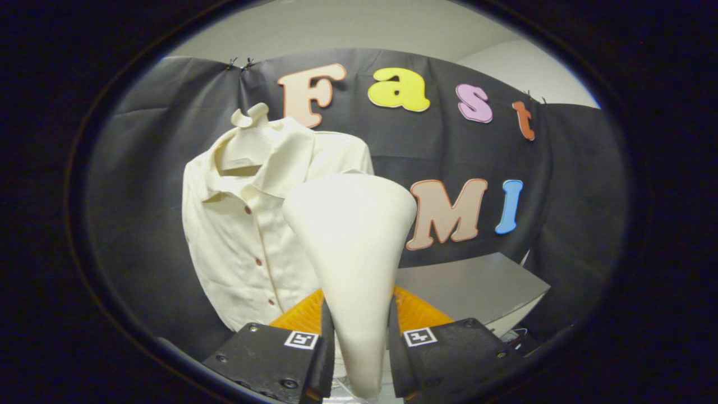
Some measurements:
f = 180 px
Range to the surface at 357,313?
8.6 cm
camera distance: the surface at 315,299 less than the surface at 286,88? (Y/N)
Y
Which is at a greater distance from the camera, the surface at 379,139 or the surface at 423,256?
the surface at 423,256
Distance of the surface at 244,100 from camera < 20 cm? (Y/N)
N
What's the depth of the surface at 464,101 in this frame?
49.7 cm
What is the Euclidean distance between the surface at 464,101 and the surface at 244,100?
85.0 cm
